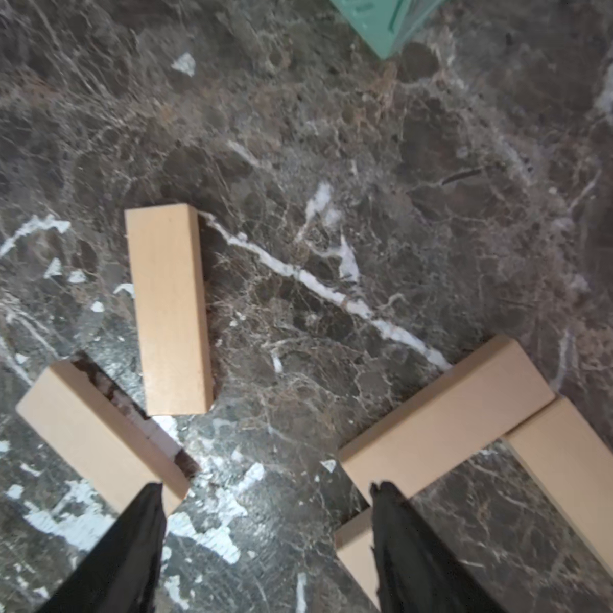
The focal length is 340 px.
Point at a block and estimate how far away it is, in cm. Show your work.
Location: (162, 228)
Opposite edges: (135, 313), (205, 307)
Apparent span = √((205 − 135)² + (313 − 307)²) = 70 px
Physical span ≈ 3.2 cm
Depth = focal length × physical span ÷ apparent span = 340 × 3.2 ÷ 70 = 15.5 cm
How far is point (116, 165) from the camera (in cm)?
16.5
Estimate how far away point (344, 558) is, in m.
0.159
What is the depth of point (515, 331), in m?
0.155
